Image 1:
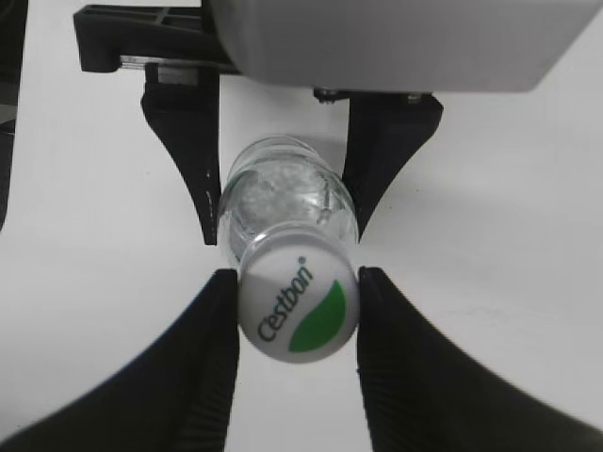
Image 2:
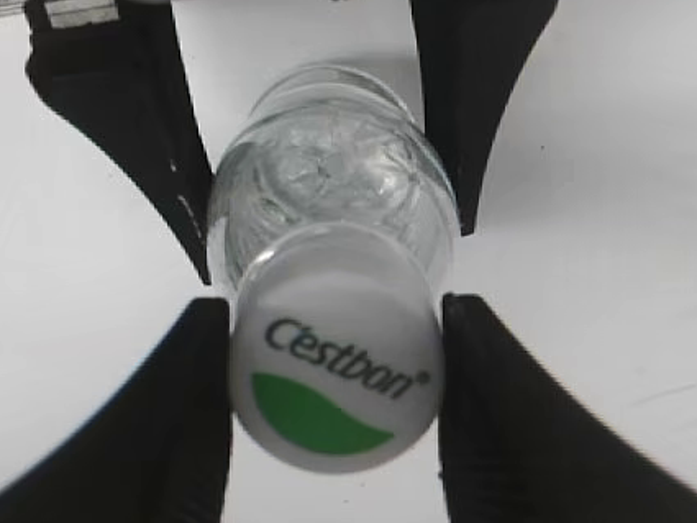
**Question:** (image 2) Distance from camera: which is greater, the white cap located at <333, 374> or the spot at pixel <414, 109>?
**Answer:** The more distant is the spot at pixel <414, 109>.

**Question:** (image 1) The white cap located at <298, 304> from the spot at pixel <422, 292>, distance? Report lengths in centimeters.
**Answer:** That's roughly 21 cm.

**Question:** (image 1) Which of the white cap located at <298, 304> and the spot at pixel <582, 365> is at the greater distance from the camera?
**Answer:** the spot at pixel <582, 365>

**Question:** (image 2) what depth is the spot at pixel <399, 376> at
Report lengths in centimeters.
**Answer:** Approximately 11 cm.

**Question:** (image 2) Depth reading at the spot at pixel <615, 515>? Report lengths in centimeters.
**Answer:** Maybe 7 cm.

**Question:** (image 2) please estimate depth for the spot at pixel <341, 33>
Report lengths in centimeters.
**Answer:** It's about 26 cm away.

